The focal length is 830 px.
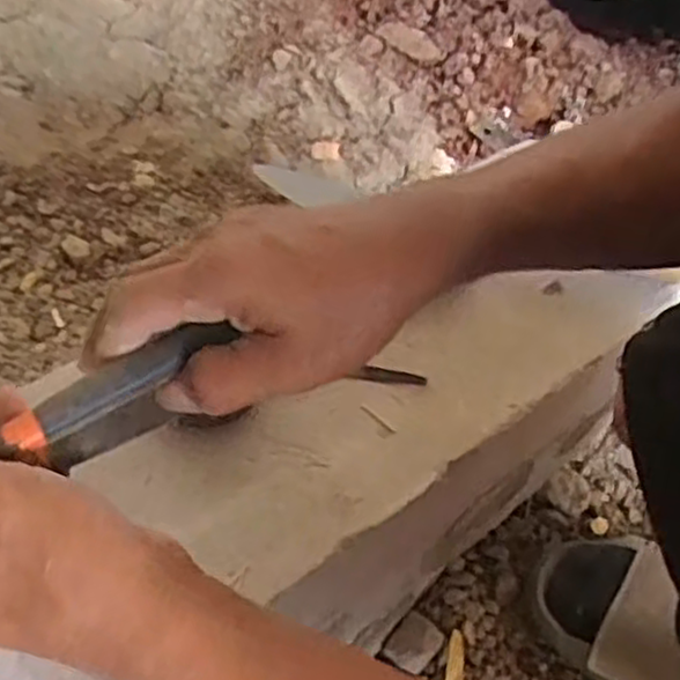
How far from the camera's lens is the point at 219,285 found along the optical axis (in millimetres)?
291

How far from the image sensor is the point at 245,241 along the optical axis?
301 mm

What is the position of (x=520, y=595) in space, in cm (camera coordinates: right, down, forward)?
(14.2, 19.9, 66.3)

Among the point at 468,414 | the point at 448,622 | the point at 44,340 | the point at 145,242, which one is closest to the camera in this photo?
the point at 468,414

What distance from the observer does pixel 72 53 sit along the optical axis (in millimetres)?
1076

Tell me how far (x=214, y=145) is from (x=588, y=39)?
0.482 metres

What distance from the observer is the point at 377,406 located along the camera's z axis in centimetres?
49.6

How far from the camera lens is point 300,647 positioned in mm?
283

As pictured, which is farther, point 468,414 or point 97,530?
point 468,414

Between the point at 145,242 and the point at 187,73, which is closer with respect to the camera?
the point at 145,242

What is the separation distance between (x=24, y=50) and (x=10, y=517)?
982 millimetres

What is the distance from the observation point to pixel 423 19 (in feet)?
3.390

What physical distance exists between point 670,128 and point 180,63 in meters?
0.854

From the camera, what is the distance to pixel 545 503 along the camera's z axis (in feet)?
2.322

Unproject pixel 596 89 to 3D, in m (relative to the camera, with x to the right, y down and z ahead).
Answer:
(0.318, -0.310, 1.000)

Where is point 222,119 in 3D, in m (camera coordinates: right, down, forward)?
(-0.146, -0.274, 1.009)

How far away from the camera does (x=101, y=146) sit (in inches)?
39.88

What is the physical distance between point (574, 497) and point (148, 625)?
510 millimetres

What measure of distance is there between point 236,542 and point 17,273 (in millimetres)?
530

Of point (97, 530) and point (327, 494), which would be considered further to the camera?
point (327, 494)

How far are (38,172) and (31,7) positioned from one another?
32.3 cm

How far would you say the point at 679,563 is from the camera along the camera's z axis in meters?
0.386

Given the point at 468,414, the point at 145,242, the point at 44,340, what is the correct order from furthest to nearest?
1. the point at 145,242
2. the point at 44,340
3. the point at 468,414
